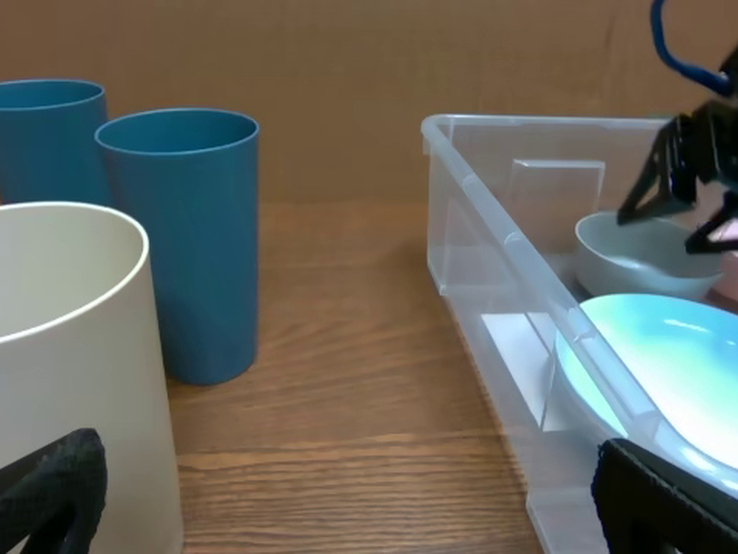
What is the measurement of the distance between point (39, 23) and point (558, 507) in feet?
1.945

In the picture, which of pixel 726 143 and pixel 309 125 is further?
pixel 309 125

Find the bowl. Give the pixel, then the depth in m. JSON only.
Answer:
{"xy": [644, 253], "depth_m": 0.441}

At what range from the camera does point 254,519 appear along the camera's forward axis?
25.7 cm

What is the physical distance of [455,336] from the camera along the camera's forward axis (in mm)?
397

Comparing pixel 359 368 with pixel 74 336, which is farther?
pixel 359 368

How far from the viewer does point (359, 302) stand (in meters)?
0.430

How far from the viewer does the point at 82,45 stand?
489mm

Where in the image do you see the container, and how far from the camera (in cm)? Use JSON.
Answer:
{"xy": [477, 200], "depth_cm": 29.4}

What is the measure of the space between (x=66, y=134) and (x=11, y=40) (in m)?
0.266

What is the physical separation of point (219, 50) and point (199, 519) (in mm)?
447

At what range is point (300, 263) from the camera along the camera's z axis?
48.2cm

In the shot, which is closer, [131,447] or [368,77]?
[131,447]

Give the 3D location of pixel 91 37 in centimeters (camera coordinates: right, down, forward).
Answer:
(-27.7, -23.9, 48.6)

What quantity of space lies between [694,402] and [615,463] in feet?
0.945

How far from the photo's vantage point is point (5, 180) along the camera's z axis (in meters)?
0.323

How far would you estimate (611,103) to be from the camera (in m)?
0.607

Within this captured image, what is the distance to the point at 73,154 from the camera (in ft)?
1.062

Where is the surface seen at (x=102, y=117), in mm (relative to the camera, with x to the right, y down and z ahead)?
(-183, -109, 335)
